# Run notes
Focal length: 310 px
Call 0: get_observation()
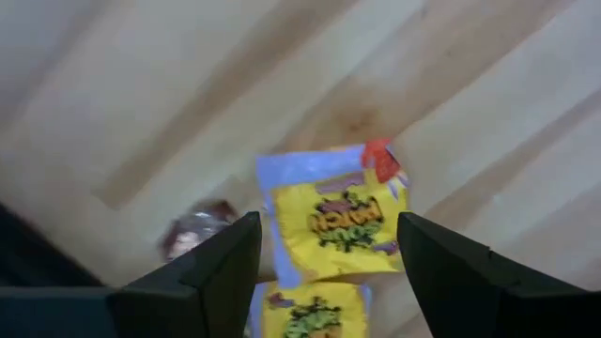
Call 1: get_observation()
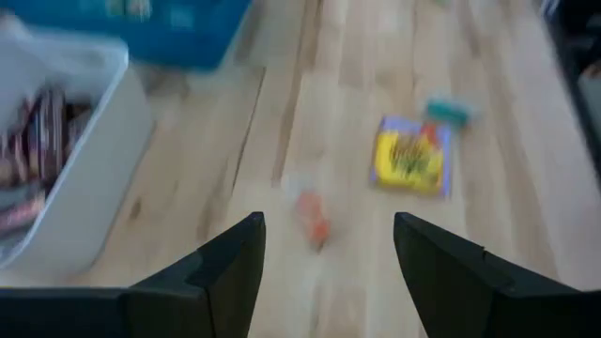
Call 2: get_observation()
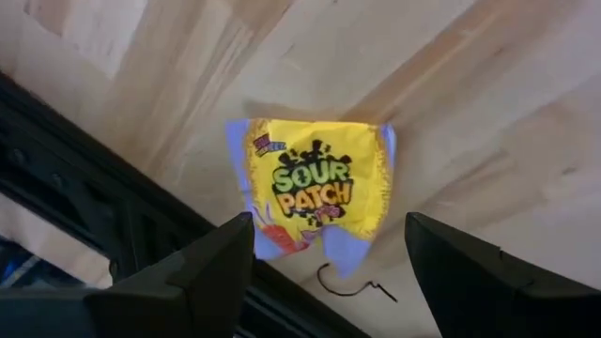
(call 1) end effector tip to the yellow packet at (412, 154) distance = 22 cm.
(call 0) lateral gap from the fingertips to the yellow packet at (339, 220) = 1 cm to the right.
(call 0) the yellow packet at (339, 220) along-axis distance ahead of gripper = 5 cm.
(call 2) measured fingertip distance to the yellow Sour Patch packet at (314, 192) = 3 cm.
